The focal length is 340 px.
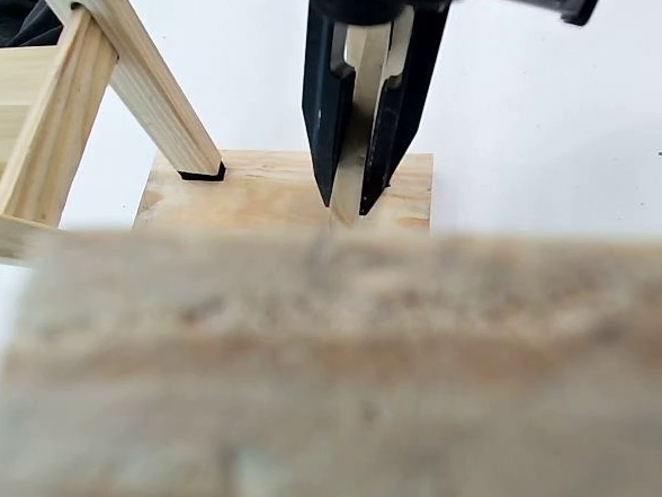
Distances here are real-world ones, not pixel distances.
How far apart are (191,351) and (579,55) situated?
0.38 metres

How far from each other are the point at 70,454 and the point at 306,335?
1.82 inches

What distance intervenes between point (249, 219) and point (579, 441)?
20.1 centimetres

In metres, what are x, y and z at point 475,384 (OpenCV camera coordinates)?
(0.025, 0.024, 0.057)

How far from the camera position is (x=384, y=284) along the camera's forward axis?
0.275ft

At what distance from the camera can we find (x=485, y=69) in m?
0.30

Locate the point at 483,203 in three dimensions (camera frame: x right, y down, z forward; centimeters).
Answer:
(11.7, -3.4, 25.9)

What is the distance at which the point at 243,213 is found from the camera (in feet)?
0.74

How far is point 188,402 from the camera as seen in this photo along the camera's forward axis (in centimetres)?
5.9

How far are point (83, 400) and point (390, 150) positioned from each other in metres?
0.12

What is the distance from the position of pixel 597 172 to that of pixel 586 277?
8.48 inches

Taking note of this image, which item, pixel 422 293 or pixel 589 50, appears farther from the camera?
pixel 589 50

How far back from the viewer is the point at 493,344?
0.217 feet

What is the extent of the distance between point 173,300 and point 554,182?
0.28m

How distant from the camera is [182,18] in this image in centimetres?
36.0

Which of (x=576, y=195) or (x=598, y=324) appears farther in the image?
(x=576, y=195)

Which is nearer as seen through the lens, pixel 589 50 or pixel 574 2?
pixel 574 2

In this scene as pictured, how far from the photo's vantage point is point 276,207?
22.3cm

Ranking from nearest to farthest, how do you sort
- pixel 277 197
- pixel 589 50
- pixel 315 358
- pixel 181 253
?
1. pixel 315 358
2. pixel 181 253
3. pixel 277 197
4. pixel 589 50

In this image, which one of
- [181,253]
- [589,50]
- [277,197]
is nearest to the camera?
[181,253]

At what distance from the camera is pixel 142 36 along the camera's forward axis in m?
0.16

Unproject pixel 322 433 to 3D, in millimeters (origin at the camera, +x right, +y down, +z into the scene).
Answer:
(-1, 29, 52)

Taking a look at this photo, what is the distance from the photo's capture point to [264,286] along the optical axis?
0.08m
